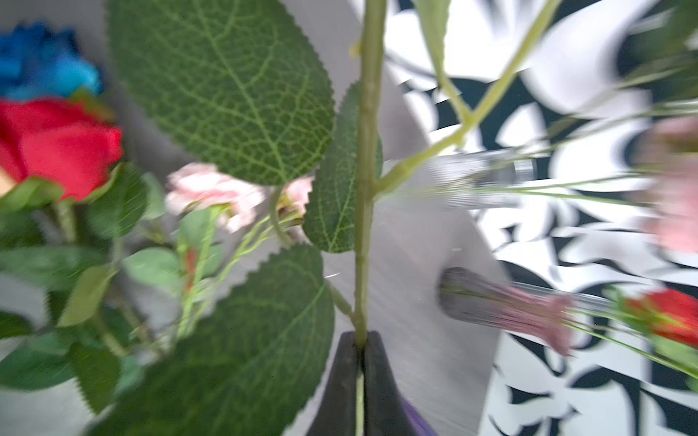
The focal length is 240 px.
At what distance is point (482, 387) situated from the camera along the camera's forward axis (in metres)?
0.677

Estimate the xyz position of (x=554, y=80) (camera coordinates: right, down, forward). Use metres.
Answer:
(0.299, -0.182, 0.371)

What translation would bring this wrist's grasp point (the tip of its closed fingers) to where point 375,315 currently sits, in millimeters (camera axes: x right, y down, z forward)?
(30, 117, 315)

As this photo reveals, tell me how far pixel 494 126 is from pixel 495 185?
0.245 metres

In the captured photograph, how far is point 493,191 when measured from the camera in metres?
0.290

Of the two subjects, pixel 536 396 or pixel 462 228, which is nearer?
pixel 462 228

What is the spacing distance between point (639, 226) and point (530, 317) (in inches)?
12.49

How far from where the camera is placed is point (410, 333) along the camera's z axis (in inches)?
18.58

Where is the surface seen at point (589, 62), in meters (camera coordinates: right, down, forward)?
(0.320, -0.189, 0.337)

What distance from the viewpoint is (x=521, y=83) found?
39.5 cm

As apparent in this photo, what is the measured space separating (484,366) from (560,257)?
350 millimetres

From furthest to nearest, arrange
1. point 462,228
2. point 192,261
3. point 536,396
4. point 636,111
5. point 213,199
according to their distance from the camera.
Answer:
point 536,396, point 462,228, point 636,111, point 192,261, point 213,199

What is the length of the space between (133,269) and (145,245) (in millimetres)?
21

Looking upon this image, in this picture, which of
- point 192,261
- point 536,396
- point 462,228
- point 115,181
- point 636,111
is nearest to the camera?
point 115,181

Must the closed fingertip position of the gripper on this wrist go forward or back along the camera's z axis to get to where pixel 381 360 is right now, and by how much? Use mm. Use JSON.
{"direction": "back", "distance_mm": 18}

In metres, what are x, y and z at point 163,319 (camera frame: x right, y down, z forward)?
(-0.183, 0.098, 0.229)

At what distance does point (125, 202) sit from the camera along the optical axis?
174 millimetres

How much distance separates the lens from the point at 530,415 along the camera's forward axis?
67.2 centimetres

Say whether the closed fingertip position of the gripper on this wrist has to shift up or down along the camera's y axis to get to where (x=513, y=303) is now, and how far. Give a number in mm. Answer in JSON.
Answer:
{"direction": "down", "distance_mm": 107}

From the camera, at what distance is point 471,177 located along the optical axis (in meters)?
0.296

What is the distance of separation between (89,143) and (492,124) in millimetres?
541

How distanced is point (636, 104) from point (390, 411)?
1.699ft

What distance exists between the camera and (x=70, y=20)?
191 millimetres

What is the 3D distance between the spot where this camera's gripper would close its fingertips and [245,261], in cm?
22.0

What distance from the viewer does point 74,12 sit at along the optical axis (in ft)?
0.632

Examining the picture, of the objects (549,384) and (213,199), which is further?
(549,384)

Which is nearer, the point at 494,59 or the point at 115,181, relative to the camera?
the point at 115,181
